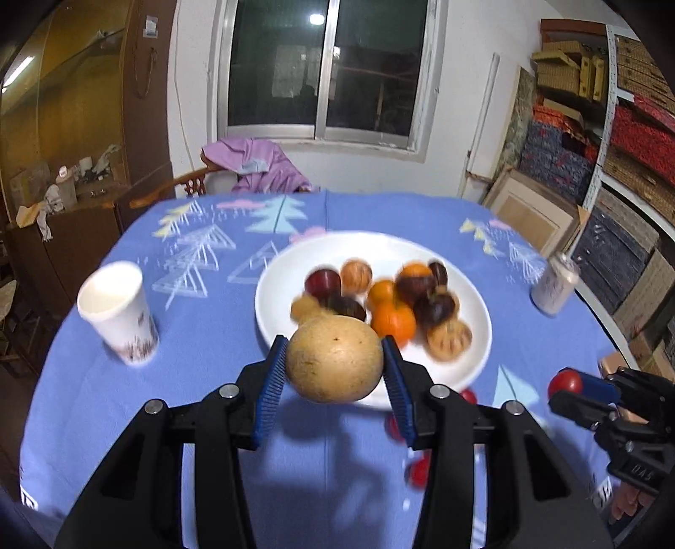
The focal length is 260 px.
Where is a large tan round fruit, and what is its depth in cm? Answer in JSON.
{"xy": [333, 355], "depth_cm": 9.9}
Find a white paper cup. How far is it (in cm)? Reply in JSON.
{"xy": [111, 298], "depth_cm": 17.0}
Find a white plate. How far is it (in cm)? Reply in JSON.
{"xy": [282, 281], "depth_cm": 29.0}
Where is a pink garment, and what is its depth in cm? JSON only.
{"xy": [261, 162], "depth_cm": 92.3}
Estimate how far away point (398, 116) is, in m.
1.237
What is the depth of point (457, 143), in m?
1.227
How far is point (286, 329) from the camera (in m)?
0.249
